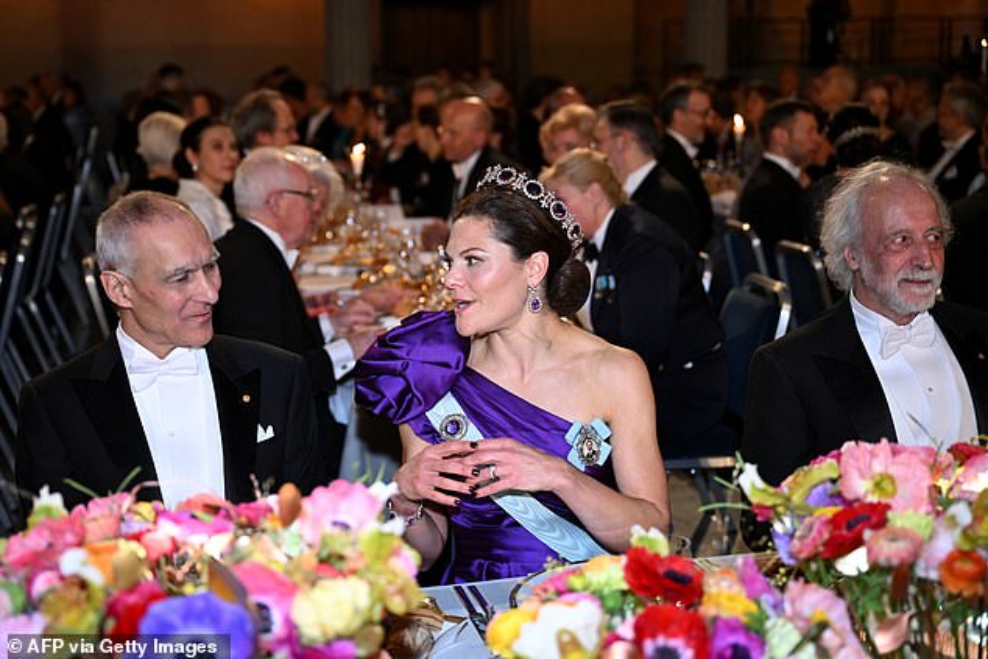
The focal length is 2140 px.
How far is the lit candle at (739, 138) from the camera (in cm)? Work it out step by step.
Edge pixels: (739, 113), (739, 163)
Real size ≈ 20.8 cm
Size in pixels = 163 - 113 = 50 px
Distance = focal length · real size / size in pixels = 2140 · 20.8 / 50 = 890.2 cm
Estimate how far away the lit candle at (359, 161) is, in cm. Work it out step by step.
Edge pixels: (361, 142), (356, 180)
Real size ≈ 12.2 cm
Size in pixels = √((361 - 356)² + (180 - 142)²) = 38 px
Distance = focal length · real size / size in pixels = 2140 · 12.2 / 38 = 687.1 cm
